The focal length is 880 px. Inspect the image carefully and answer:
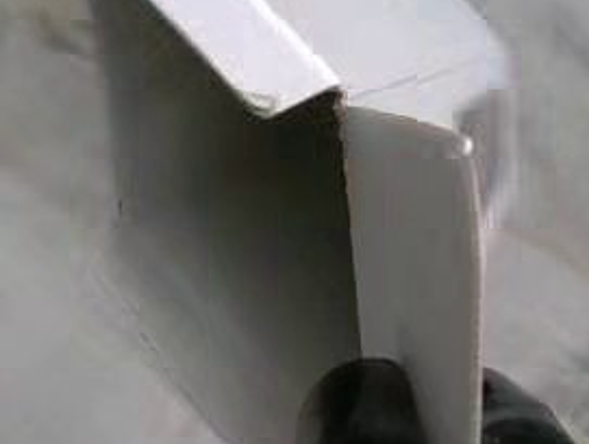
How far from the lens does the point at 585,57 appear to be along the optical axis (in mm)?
757

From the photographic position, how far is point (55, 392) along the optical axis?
71.2 centimetres

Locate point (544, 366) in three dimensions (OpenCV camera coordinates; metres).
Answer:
(0.193, 0.113, 0.681)

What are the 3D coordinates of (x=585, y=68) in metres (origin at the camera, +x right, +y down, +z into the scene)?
(0.240, -0.125, 0.754)

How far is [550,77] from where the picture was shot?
2.473 feet

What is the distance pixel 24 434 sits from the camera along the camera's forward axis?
2.309 feet

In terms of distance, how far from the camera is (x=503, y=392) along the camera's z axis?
0.260 feet

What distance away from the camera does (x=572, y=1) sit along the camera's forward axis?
773 mm

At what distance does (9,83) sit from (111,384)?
0.311m

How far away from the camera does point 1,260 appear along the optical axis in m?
0.762

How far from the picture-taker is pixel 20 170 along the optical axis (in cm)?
79.5

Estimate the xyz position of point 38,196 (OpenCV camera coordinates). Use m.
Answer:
(-0.229, -0.021, 0.780)

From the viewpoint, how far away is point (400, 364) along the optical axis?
0.280ft
